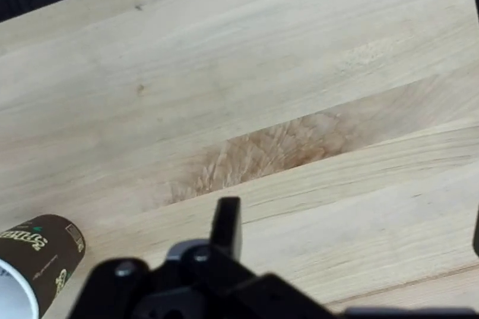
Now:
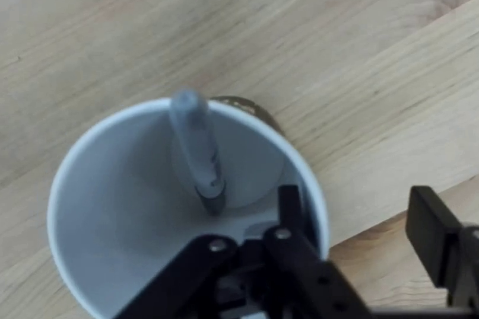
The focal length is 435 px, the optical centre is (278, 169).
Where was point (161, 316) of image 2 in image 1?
on the gripper
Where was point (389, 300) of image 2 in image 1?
out of view
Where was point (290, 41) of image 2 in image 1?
[94, 197]
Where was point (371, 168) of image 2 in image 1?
hidden
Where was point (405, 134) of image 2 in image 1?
[152, 256]
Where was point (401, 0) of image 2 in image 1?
[155, 190]
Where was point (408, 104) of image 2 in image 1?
[155, 241]
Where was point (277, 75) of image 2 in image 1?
[85, 212]
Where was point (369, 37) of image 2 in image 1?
[137, 204]
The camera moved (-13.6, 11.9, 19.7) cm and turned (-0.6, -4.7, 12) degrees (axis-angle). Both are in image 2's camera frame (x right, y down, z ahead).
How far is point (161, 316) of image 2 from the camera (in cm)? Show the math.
Match in image 1: it moves with the camera, so can't triangulate
Estimated depth ≈ 9.1 cm
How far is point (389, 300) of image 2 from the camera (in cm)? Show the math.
Match in image 1: out of view, so can't triangulate
Estimated depth ≈ 26.6 cm
